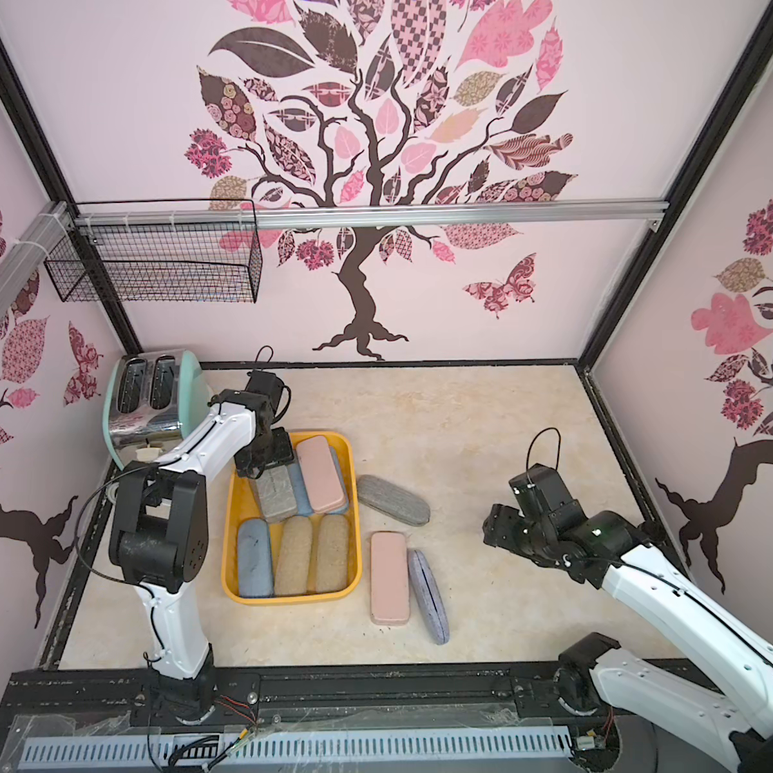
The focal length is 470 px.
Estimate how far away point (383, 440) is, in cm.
108.2
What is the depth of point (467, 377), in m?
1.23
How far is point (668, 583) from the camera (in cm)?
49.7
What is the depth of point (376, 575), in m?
0.86
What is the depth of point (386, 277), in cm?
109.7
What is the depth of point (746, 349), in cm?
78.8
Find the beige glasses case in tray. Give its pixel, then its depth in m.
(330, 554), 0.868 m
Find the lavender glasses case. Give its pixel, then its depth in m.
(425, 585), 0.812 m
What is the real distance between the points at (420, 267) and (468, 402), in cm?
34.9
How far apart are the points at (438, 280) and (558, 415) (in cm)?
43.9
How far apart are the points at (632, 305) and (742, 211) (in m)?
0.34
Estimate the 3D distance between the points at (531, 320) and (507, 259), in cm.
20.1
